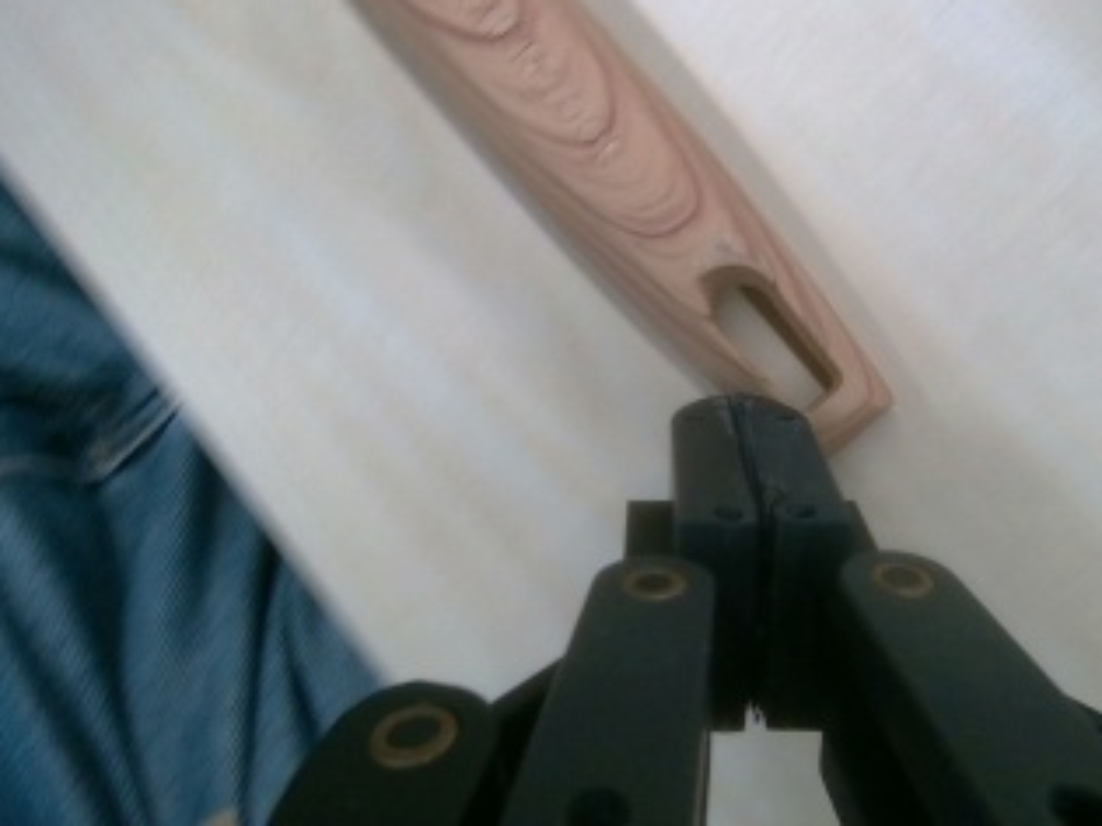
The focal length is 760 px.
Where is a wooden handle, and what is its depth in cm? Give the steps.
Pixel: (564, 110)
Opposite edges: (572, 238), (691, 129)
Span in pixels = sqrt((691 - 572)^2 + (238 - 129)^2) = 161 px
True span: about 2.3 cm
Depth = focal length * true span / span in pixels = 760 * 2.3 / 161 = 10.9 cm
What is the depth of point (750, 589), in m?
0.076
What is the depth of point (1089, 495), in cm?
11.0
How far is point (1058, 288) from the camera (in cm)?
10.8
